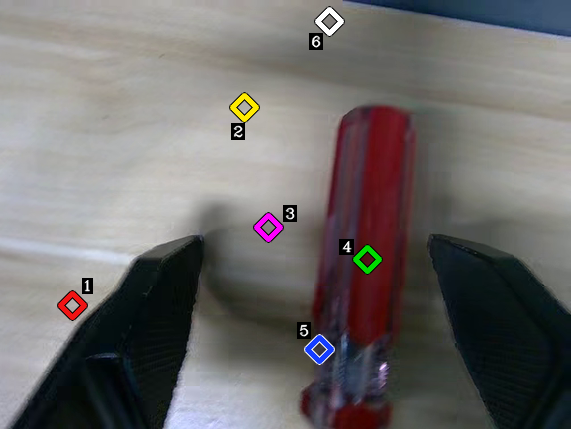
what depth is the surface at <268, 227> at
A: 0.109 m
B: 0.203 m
A

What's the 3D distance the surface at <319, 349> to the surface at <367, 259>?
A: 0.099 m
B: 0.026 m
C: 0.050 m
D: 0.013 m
B

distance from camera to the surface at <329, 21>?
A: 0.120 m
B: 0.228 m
A

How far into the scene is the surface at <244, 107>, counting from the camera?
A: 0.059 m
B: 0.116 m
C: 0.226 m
B

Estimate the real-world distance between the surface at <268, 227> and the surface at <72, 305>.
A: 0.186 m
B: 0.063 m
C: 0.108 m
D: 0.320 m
B

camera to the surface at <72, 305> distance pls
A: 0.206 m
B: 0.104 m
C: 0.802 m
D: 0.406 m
B

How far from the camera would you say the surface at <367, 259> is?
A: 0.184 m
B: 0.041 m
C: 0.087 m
C

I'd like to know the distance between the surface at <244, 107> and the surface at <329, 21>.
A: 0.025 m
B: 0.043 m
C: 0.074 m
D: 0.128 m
B

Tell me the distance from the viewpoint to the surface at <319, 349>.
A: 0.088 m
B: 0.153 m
A

